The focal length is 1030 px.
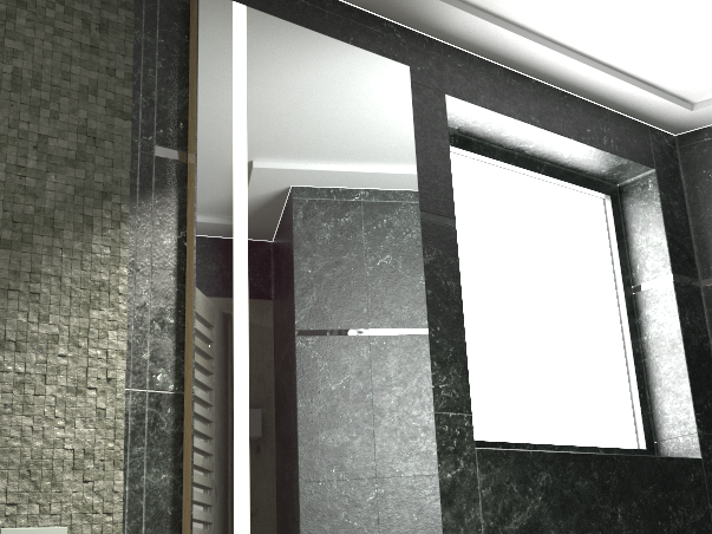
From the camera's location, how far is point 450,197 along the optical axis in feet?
9.87

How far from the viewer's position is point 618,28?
319cm

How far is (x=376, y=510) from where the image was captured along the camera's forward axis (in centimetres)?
248

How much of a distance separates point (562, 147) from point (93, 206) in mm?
1787

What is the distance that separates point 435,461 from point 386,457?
0.16 metres

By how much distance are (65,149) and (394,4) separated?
112 centimetres

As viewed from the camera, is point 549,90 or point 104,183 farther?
point 549,90

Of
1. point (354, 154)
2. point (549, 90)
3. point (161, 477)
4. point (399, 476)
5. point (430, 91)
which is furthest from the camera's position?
point (549, 90)

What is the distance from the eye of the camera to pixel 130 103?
2433 millimetres

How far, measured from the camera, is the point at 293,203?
8.48ft

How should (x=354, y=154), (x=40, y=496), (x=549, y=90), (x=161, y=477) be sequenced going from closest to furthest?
(x=40, y=496), (x=161, y=477), (x=354, y=154), (x=549, y=90)

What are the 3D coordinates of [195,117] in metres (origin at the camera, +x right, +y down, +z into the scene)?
(-0.37, -0.35, 2.49)

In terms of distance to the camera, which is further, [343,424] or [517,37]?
[517,37]

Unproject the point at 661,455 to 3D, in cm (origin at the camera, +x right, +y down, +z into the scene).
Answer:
(107, 66, 354)

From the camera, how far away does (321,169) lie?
267 cm

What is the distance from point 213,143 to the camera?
8.16 feet

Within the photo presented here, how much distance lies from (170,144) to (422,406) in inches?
35.2

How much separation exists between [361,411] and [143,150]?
80 cm

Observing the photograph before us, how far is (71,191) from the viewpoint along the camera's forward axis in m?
2.29

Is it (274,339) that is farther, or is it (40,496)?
(274,339)

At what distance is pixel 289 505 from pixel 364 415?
30 centimetres

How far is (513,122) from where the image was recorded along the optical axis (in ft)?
10.9

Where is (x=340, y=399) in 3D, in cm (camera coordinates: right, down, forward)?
(-3, 31, 251)
